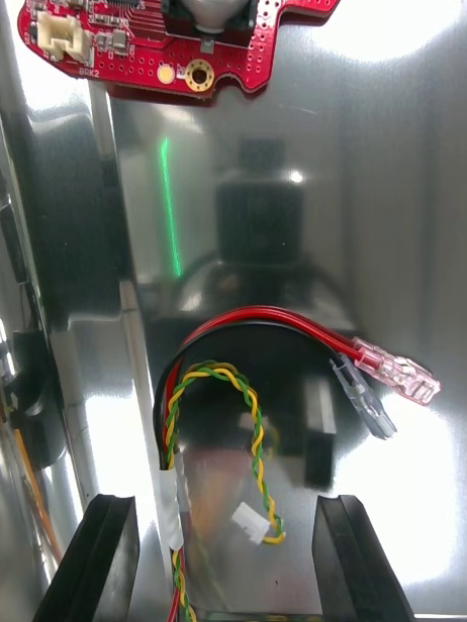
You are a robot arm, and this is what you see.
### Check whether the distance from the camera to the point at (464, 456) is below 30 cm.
Yes.

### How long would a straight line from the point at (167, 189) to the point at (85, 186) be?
2.0 cm.

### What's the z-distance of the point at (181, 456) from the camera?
11.5 cm.

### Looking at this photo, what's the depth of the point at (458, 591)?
12.1 cm.

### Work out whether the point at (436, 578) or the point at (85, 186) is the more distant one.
The point at (436, 578).

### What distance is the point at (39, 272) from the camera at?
10.3 cm.

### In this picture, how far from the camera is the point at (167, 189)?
9.6 cm.

